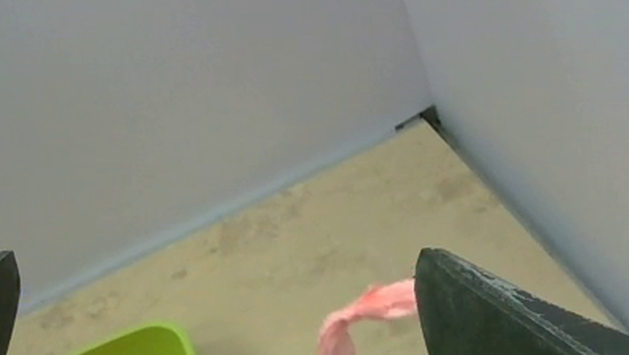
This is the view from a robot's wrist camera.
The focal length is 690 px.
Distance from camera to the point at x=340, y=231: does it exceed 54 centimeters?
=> Yes
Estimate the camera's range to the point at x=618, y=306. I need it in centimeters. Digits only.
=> 69.9
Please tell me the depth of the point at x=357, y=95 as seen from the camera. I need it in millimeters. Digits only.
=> 989
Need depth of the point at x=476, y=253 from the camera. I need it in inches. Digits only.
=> 31.1
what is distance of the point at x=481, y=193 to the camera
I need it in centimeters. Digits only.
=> 85.4
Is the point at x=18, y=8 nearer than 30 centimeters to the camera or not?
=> No
